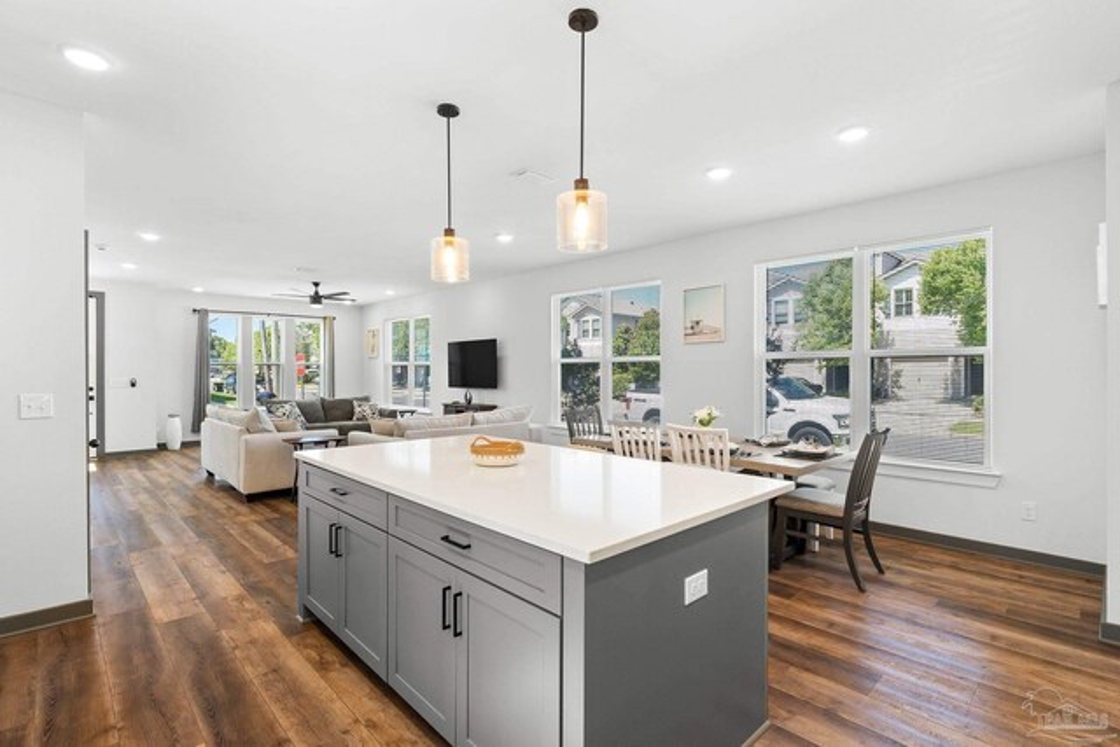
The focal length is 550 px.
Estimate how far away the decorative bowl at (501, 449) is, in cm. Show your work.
Endpoints: (469, 448), (524, 455)
Real size ≈ 24.5 cm
Size in pixels = sqrt((524 - 469)^2 + (455 - 448)^2) = 55 px
Distance = focal length * real size / size in pixels = 550 * 24.5 / 55 = 245.0 cm
